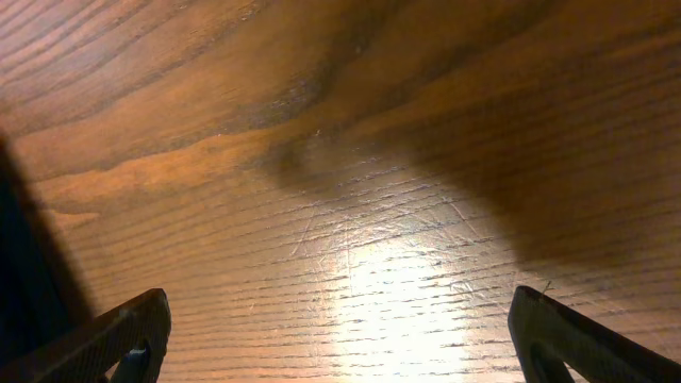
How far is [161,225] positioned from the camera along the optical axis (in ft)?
0.512

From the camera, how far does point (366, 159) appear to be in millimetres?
117

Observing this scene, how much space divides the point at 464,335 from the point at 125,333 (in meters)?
0.102

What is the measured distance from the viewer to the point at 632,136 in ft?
0.298

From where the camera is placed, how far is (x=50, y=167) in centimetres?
17.4

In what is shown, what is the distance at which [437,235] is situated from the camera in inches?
4.50

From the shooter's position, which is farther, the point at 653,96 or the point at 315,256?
the point at 315,256

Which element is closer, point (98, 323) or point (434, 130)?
point (98, 323)

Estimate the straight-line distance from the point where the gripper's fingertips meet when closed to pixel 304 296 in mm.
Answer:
45

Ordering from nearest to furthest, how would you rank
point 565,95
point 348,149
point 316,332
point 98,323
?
point 98,323 < point 565,95 < point 348,149 < point 316,332

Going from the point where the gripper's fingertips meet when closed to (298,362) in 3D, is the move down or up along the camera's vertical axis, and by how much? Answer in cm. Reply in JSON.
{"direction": "down", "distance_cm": 3.8}

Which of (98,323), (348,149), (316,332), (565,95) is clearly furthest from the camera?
(316,332)

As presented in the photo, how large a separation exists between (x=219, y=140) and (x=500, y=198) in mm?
103

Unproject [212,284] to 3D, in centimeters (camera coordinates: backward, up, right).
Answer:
(-15.3, -4.2, -5.6)

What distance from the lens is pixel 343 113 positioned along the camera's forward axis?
0.382 feet

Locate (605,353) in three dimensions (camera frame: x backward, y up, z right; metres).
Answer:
(-0.064, -0.030, 0.050)

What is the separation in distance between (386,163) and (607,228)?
66mm

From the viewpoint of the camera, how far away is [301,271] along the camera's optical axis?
0.136 m

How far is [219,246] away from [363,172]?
72 millimetres

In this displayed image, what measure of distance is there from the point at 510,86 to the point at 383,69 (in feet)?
0.123

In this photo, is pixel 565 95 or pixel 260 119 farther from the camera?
pixel 260 119

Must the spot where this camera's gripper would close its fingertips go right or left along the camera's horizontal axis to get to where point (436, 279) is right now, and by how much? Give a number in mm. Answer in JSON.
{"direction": "right", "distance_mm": 34}

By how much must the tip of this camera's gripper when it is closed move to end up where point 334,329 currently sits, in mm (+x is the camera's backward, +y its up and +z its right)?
(-41, -20, -1)

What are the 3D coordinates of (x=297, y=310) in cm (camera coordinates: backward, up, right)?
(-14.0, -4.9, -1.6)

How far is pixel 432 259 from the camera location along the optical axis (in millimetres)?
116

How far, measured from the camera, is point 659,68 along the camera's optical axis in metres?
0.086

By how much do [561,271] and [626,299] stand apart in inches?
0.71
